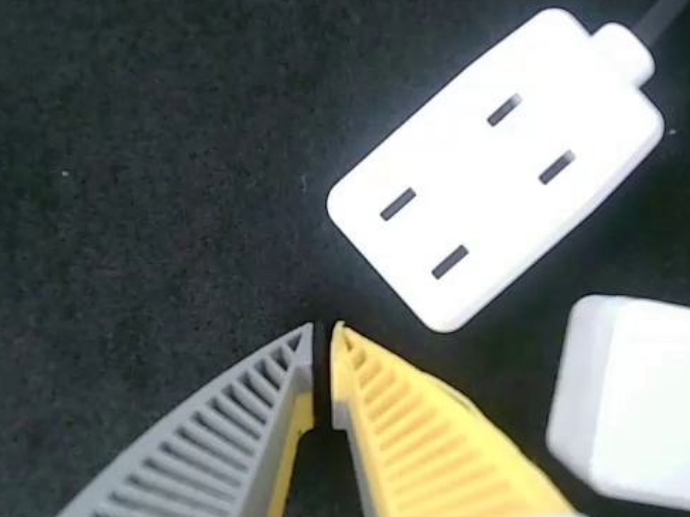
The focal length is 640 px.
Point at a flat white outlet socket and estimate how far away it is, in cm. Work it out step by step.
Position in the image: (495, 184)
Opposite edges: (379, 272), (639, 41)
Apparent span = √((639 − 379)² + (272 − 41)²) = 348 px
Physical span ≈ 5.5 cm
Distance = focal length × physical span / apparent span = 640 × 5.5 / 348 = 10.1 cm
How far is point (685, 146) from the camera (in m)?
0.118
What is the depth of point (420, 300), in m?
0.098
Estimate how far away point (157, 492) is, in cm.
8.4
